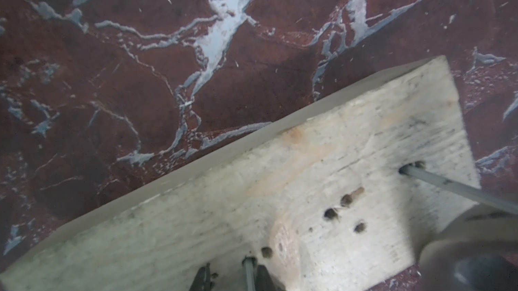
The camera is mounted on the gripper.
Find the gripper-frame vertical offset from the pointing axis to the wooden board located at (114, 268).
A correction of 4 mm up.
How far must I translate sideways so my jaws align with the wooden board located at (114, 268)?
Best guess: 48 mm to the left.
